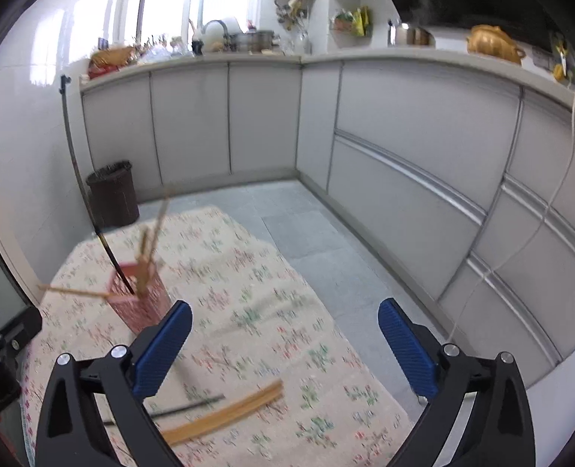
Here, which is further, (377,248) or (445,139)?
(377,248)

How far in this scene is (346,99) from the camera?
809mm

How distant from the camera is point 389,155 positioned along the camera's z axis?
68.9 centimetres

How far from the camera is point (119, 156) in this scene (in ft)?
3.113

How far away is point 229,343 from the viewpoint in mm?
311

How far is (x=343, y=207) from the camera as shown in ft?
3.358

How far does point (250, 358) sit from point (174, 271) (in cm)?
23.1

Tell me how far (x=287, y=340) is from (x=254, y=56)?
1.241 metres

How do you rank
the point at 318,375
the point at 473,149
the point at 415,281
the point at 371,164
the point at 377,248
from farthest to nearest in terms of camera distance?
the point at 377,248, the point at 371,164, the point at 415,281, the point at 473,149, the point at 318,375

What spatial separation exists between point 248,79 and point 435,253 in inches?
45.47

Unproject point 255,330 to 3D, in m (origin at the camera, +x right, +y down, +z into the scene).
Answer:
(-0.049, 0.150, 0.333)

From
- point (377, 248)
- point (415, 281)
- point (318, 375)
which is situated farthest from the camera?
point (377, 248)

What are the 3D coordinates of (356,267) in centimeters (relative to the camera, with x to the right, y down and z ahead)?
(26.2, 12.9, 84.3)

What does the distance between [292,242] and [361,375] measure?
2.306 ft

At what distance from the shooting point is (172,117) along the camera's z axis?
0.969 m

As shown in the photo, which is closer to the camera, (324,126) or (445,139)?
(445,139)

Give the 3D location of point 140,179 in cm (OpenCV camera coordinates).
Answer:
(-82.4, -30.8, 107.9)

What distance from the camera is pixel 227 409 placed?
22.4 centimetres

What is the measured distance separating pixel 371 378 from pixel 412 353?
277mm

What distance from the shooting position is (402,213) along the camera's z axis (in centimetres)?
68.9

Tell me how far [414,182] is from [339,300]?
1.456 ft

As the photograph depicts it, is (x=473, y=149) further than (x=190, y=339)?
Yes

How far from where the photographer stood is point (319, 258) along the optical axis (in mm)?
880
